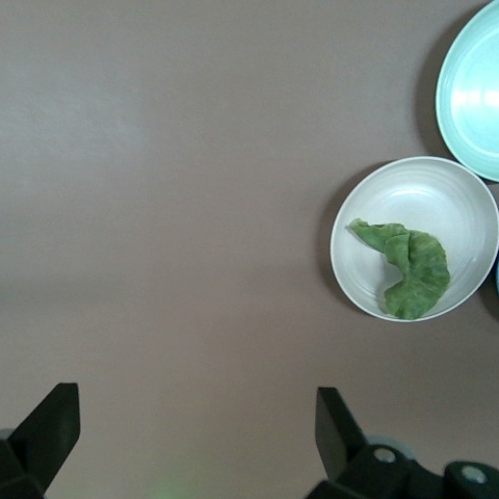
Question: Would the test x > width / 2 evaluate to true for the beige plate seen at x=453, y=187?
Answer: Yes

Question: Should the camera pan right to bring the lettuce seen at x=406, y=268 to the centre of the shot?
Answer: Yes

